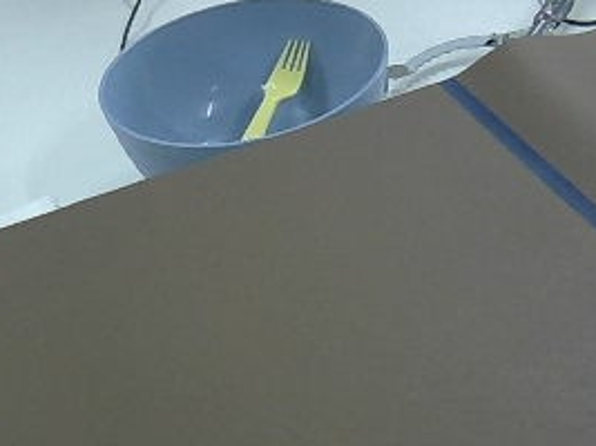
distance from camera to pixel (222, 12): 30.6 inches
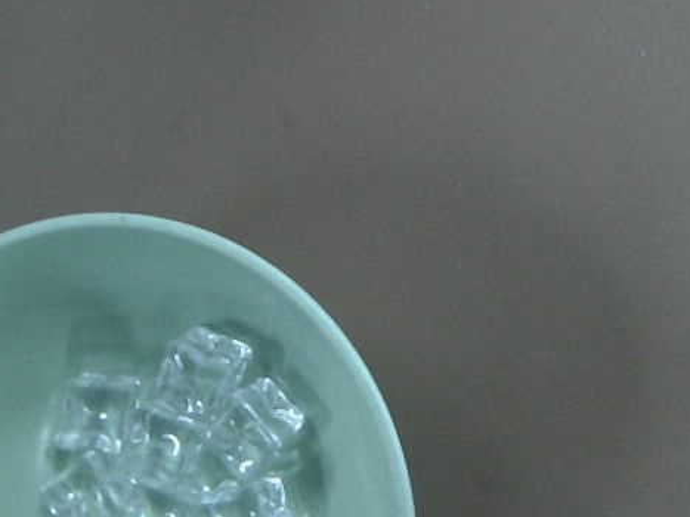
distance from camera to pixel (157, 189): 8.1 inches
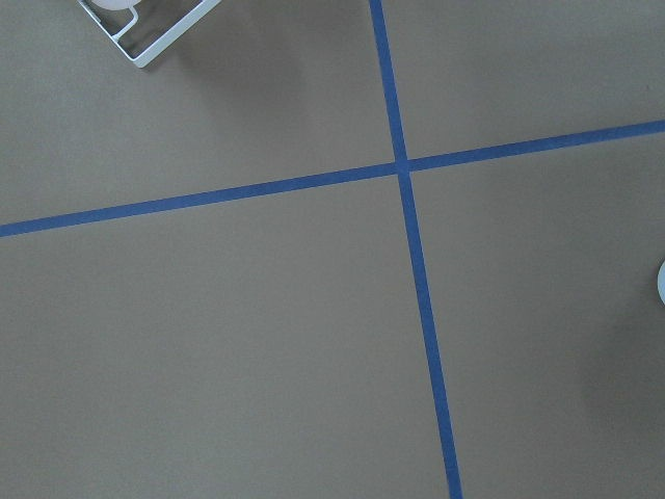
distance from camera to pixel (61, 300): 16.0 inches
